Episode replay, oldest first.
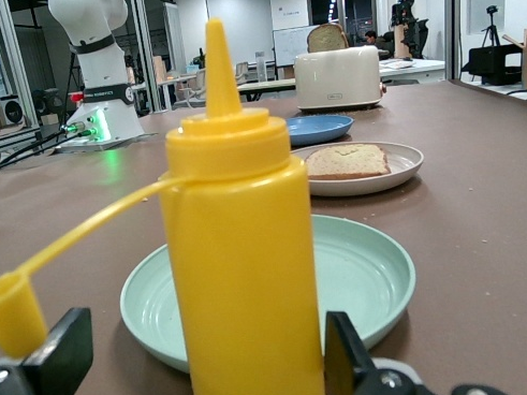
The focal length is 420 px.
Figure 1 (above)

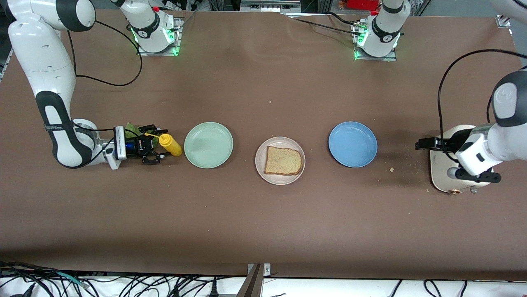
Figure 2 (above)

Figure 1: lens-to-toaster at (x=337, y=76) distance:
111.6 cm
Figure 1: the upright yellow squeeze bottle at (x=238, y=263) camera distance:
11.3 cm
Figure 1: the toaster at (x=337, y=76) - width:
15.5 cm
